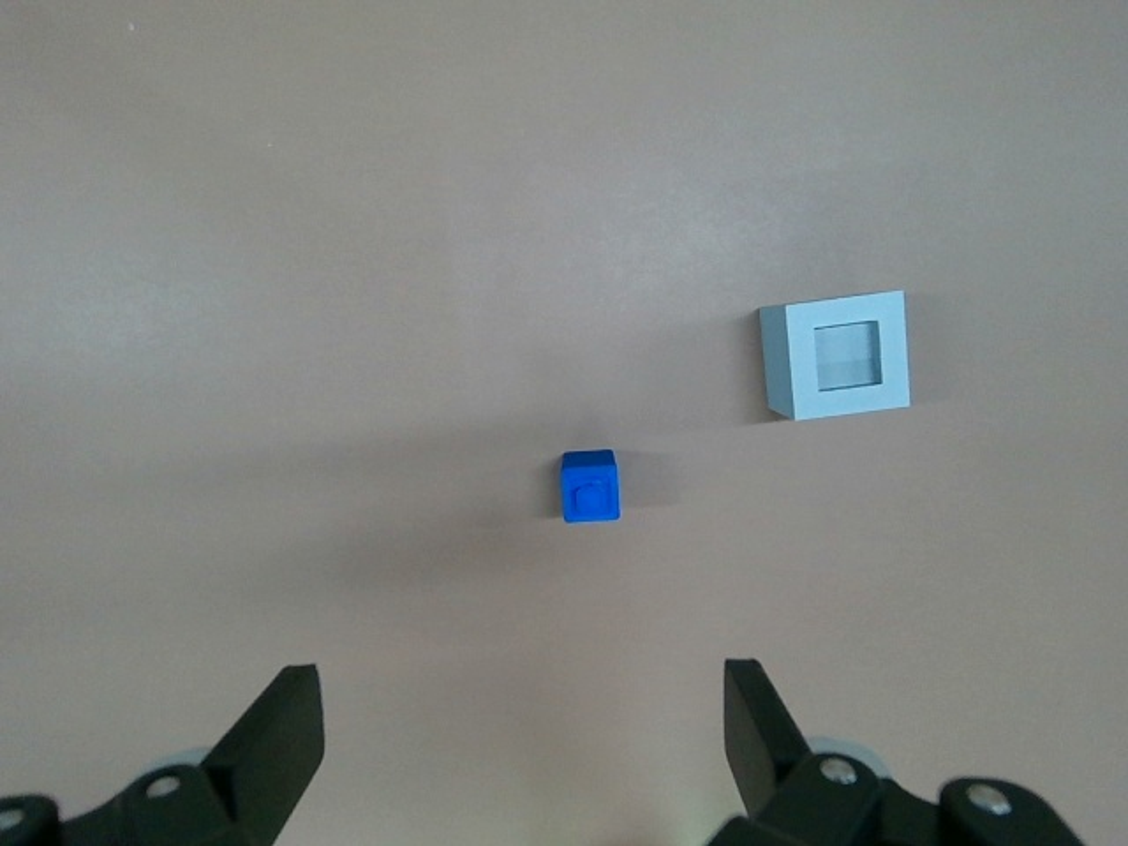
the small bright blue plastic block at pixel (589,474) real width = 4.7 cm
